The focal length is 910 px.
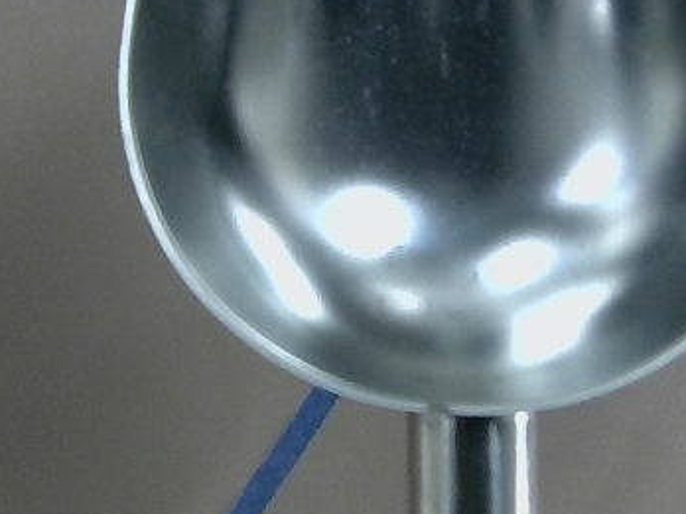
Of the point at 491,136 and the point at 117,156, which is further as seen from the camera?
the point at 117,156

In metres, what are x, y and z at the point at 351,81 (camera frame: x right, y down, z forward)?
(0.001, -0.028, 0.144)

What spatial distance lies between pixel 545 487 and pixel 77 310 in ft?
0.571

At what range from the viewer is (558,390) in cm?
12.9

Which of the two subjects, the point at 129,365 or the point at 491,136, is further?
the point at 129,365

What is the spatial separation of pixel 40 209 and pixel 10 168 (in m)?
0.017

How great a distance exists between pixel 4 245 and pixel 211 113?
0.196 meters

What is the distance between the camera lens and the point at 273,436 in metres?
0.321

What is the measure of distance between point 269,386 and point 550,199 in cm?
19.6

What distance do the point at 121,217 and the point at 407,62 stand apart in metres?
0.196

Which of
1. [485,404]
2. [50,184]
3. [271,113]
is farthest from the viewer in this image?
[50,184]

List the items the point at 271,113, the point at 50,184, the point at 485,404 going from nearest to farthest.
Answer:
the point at 485,404 < the point at 271,113 < the point at 50,184

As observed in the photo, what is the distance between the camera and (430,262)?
140 millimetres

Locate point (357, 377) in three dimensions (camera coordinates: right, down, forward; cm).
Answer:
(0.2, 1.7, 13.2)

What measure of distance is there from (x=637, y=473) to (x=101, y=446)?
7.40 inches

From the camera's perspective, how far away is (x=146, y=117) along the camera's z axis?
0.469ft

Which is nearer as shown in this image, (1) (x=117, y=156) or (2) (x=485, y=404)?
(2) (x=485, y=404)

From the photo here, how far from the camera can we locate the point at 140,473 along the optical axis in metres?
0.317

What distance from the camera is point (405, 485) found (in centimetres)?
32.3

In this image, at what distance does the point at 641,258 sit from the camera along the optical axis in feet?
0.457

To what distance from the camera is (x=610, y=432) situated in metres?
0.329

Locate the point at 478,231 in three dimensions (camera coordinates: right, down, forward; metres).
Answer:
(0.021, -0.004, 0.141)

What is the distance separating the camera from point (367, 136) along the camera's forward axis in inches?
5.64
